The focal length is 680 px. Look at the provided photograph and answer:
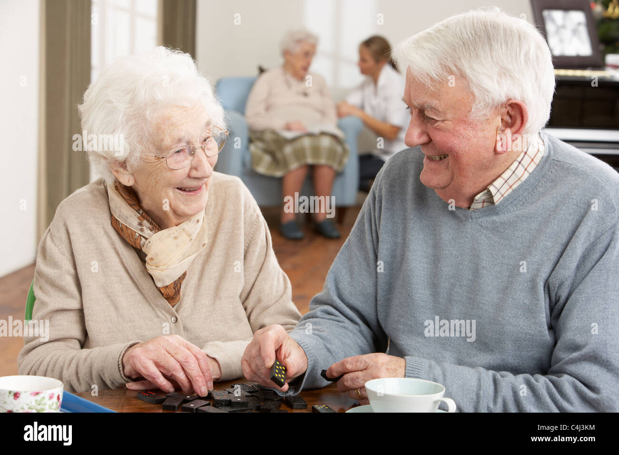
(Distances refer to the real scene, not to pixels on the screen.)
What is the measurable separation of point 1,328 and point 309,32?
3511 mm

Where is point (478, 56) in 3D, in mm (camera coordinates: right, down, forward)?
(285, -289, 1153)

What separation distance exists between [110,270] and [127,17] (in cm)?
431

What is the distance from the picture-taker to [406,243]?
1328 mm

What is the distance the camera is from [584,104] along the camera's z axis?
437 centimetres

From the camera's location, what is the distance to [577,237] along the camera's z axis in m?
1.14

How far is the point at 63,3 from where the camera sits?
409 centimetres

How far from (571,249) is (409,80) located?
1.33 ft

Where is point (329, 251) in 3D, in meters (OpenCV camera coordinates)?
(0.14, 0.17, 4.92)

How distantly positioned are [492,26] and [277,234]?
4.34m

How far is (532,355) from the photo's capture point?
1188 millimetres

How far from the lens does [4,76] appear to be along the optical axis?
3752mm

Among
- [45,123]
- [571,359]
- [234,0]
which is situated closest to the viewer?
[571,359]

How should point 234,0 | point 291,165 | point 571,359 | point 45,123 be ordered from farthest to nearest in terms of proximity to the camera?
point 234,0
point 291,165
point 45,123
point 571,359

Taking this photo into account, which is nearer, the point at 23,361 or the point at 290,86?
the point at 23,361

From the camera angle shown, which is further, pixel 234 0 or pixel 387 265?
pixel 234 0

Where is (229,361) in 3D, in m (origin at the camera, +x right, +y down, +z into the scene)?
(-0.15, 0.26, 1.30)

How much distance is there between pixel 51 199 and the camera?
4.26m

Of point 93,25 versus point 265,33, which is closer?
point 93,25

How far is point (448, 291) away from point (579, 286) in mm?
236

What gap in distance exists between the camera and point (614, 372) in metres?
1.05

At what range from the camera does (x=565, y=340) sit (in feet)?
3.62

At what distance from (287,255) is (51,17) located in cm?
213
